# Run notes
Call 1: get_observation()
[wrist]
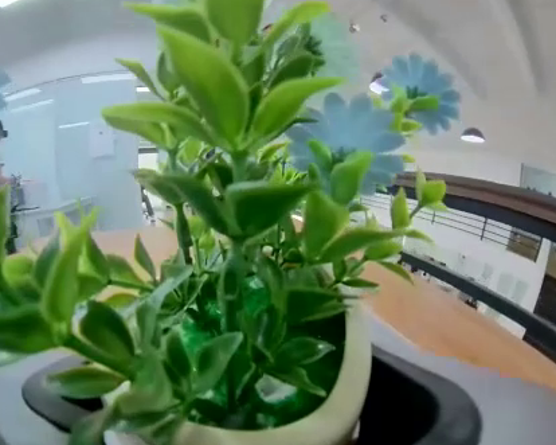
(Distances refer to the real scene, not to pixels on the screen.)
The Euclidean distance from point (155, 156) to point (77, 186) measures 3.51 m.
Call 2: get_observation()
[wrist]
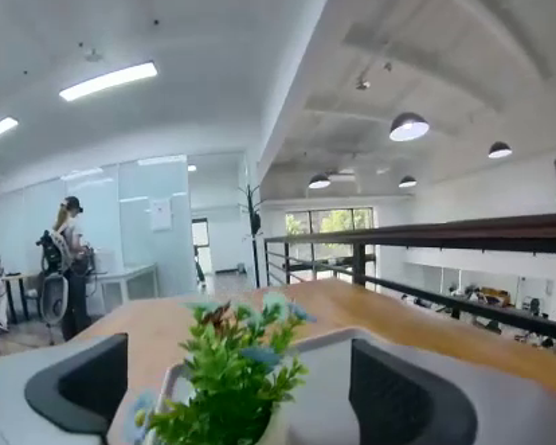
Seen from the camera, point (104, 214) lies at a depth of 2.48 m.
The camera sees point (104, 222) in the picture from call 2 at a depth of 2.47 m.
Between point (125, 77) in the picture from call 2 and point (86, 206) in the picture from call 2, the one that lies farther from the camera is point (86, 206) in the picture from call 2.
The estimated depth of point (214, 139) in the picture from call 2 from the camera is 2.99 m.
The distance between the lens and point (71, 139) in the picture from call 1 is 1.70 m.
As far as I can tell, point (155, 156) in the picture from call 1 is 4.97 m from the camera.
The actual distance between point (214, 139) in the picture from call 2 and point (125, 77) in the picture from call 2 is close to 1.57 m.
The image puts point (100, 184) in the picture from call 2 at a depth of 2.49 m.
